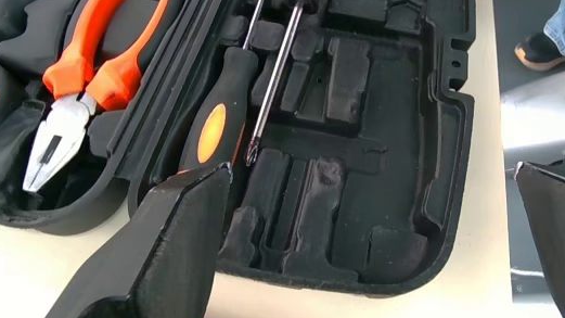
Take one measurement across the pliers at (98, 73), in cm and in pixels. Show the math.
Real span ≈ 4.2 cm
Edge pixels: (62, 54), (135, 93)
Span in pixels = √((135 − 62)² + (93 − 54)²) = 83 px
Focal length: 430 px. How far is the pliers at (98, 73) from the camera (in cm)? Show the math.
Depth = focal length × real span / span in pixels = 430 × 4.2 / 83 = 21.8 cm
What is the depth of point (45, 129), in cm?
19.2
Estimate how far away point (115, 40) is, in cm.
22.5
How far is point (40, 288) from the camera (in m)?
0.180
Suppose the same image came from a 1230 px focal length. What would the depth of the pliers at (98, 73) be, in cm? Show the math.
Depth = focal length × real span / span in pixels = 1230 × 4.2 / 83 = 62.2 cm
